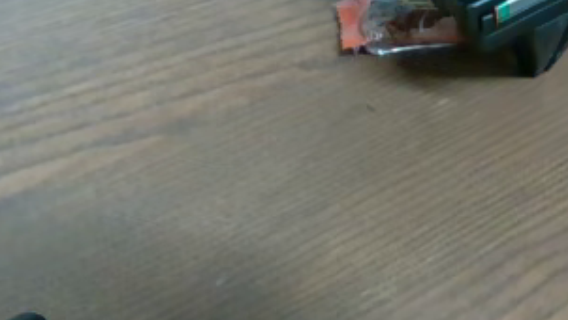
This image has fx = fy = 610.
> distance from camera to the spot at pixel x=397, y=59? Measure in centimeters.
33.1 cm
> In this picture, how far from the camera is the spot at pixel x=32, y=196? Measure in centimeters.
28.3 cm
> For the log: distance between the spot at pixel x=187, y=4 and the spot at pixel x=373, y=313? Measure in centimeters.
22.1 cm
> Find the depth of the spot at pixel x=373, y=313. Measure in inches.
9.4 in
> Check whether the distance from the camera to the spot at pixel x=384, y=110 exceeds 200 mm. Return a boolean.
true
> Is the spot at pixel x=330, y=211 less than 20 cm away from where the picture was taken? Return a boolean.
false
